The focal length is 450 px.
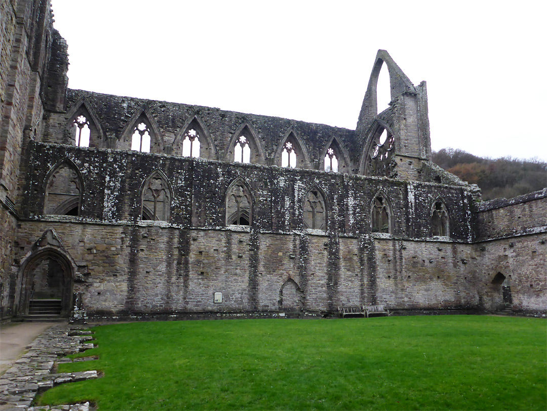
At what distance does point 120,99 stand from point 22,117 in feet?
29.5

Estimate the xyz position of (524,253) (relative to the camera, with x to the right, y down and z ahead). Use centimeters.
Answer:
(1091, 208, 1936)

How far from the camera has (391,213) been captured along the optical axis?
830 inches

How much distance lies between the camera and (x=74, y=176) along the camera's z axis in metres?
22.6

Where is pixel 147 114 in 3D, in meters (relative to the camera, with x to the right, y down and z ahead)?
(-7.24, -5.21, 25.52)

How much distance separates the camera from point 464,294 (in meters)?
21.4

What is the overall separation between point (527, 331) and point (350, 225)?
28.7ft

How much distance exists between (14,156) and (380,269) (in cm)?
1537

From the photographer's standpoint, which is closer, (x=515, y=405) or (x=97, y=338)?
(x=515, y=405)

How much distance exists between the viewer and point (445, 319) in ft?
56.4

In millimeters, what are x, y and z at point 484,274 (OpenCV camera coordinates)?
(10146, 3293, 21359)

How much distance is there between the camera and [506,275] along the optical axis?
66.3 ft

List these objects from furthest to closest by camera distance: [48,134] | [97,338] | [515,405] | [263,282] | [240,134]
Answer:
[240,134]
[48,134]
[263,282]
[97,338]
[515,405]

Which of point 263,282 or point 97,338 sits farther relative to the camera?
point 263,282

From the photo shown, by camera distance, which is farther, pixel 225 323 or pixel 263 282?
pixel 263 282

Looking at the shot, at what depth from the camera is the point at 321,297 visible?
1911 cm

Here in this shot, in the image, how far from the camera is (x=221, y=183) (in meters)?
19.0

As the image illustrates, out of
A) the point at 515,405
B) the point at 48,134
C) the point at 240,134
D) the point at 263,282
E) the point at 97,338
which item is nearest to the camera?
the point at 515,405

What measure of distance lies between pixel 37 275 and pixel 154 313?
12546 millimetres

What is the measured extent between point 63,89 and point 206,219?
37.2 ft

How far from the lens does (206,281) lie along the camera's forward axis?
59.0 ft

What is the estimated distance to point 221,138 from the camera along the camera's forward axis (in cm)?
2653

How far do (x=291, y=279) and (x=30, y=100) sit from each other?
13047 millimetres
